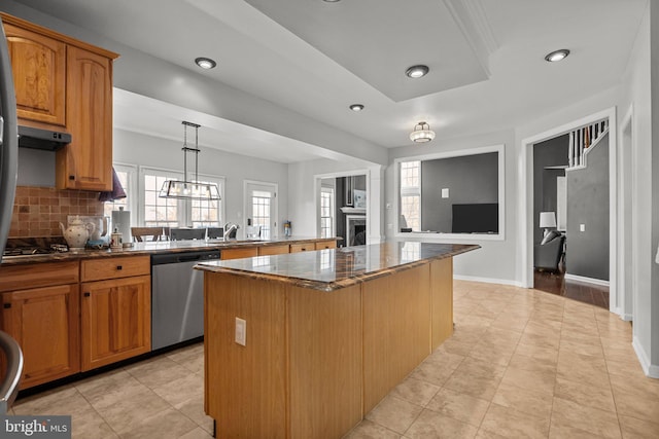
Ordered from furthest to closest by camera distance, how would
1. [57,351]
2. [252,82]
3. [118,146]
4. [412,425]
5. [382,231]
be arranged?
[382,231] → [118,146] → [252,82] → [57,351] → [412,425]

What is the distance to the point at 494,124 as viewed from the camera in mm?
5125

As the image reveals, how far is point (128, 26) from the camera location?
2.47 metres

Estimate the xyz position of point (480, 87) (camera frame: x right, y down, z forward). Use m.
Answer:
(1.69, -1.48, 3.73)

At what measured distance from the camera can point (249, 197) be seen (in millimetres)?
7305

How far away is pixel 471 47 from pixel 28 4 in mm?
3064

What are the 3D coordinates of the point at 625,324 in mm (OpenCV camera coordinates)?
(3049, 1082, 3426)

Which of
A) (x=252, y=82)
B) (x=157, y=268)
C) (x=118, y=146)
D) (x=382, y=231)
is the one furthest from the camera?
(x=382, y=231)

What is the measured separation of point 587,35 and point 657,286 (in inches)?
79.7

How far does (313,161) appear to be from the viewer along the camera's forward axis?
7793 mm

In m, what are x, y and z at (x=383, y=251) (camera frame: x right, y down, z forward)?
(0.39, 0.23, 2.40)

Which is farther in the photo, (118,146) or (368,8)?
(118,146)

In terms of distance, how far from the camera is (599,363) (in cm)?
252

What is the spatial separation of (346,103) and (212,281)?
10.3 feet

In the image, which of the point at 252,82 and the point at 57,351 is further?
the point at 252,82

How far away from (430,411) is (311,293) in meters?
1.10

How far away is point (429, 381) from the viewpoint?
7.41 ft

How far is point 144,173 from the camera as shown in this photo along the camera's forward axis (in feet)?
18.2

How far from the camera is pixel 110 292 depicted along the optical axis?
2.39m

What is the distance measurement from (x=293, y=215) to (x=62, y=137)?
19.5ft

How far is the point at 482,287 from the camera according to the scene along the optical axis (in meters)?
5.23

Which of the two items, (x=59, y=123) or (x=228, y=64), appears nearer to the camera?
(x=59, y=123)

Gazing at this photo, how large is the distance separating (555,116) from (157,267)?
16.9 feet
